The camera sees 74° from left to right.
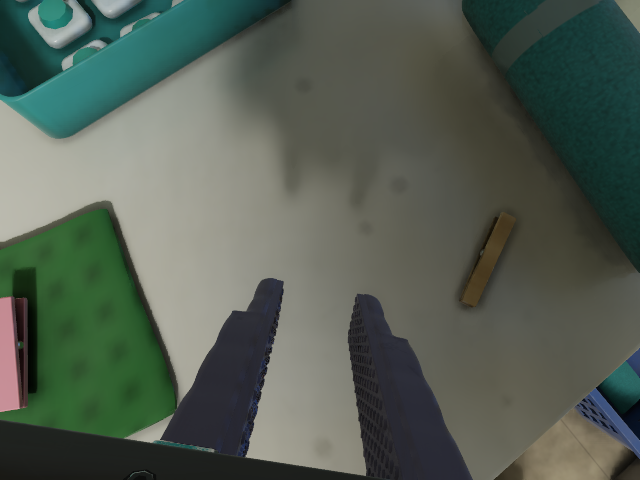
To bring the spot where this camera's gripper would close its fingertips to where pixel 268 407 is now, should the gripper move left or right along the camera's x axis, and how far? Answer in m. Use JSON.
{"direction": "left", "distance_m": 0.034}

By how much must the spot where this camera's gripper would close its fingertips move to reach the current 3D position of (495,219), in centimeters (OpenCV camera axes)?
(13.5, -4.9, 11.7)

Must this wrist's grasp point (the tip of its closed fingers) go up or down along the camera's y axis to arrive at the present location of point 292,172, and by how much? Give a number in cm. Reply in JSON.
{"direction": "up", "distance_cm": 8.6}

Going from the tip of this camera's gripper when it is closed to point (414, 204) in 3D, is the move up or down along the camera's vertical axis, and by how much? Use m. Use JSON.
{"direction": "up", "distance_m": 0.061}

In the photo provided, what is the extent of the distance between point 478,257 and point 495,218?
3.4 cm

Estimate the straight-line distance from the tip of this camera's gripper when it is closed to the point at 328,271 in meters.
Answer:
0.110

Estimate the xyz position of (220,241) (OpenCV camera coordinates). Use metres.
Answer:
(-0.074, 0.001, 0.318)

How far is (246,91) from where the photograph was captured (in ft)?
1.136

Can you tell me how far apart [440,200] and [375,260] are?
2.76 inches

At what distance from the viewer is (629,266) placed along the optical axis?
32.1 centimetres

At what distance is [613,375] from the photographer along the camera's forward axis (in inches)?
43.81

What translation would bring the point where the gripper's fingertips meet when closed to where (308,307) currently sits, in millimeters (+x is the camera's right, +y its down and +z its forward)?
(-7, 15, 103)

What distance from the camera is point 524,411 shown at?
0.972 feet

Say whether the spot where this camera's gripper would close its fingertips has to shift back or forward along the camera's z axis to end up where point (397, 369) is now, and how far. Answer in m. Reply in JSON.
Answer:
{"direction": "back", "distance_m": 0.071}

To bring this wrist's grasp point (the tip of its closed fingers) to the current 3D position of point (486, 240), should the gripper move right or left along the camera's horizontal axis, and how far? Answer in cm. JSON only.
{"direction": "right", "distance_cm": 12.7}

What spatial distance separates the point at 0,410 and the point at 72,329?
0.195 feet

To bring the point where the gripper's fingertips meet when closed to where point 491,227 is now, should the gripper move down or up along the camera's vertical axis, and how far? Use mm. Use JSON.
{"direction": "up", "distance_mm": 43}

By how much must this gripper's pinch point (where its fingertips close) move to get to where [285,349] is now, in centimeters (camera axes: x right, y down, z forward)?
(-2.3, 4.4, 9.7)

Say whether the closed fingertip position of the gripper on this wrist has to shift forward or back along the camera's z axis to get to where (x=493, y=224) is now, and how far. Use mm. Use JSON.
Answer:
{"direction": "forward", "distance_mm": 116}

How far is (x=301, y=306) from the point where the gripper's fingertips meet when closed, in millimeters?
105
